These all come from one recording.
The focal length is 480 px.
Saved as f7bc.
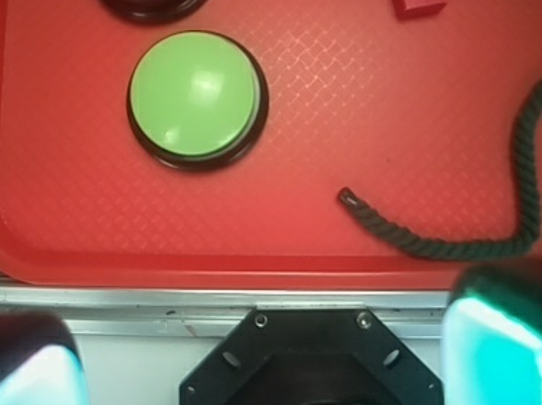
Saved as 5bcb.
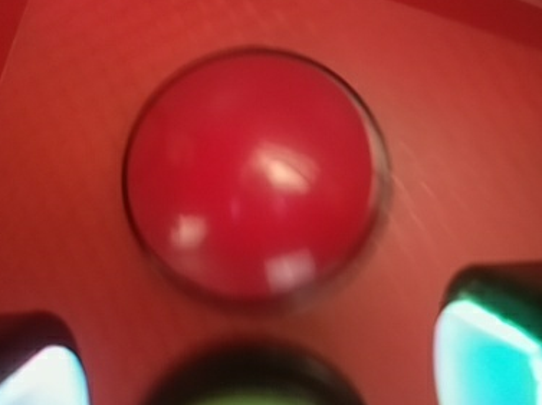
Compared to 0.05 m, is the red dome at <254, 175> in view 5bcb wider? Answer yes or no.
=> Yes
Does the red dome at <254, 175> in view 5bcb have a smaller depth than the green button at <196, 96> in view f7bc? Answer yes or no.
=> Yes
